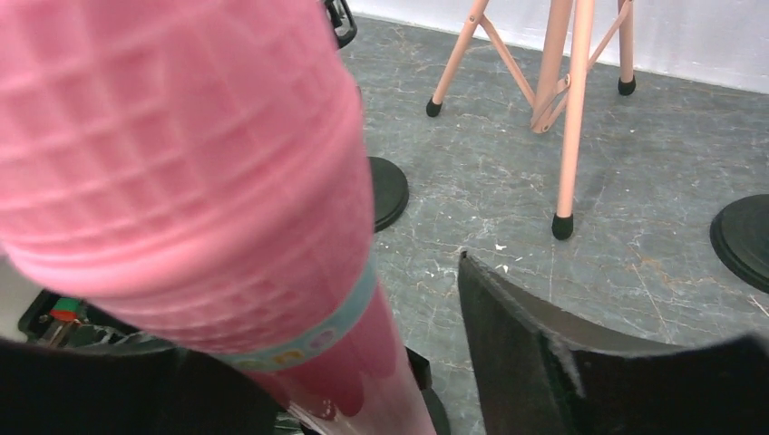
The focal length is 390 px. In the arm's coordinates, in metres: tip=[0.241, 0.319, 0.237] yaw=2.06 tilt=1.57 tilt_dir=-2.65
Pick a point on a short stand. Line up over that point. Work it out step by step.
Short stand: at (741, 222)
Where the gripper would land: (426, 405)
Gap right in the image: about 0.299 m
Gap up in the image: about 0.142 m
Image right, in the arm's axes = (cos(yaw), sin(yaw)) = (cos(2.06), sin(2.06)) = (-0.470, 0.883)
Image up, in the arm's axes = (-sin(yaw), cos(yaw)) = (-0.883, -0.470)
Move = gap right * image right + gap up * image up = 0.299 * (-0.470, 0.883) + 0.142 * (-0.883, -0.470) = (-0.266, 0.197) m
New position = tip + move = (0.241, 0.319) + (-0.266, 0.197) = (-0.025, 0.516) m
Distance to move = sqrt((-0.266)^2 + 0.197^2) = 0.331 m
Lined up already (within 0.02 m)? 0.331 >= 0.02, so no
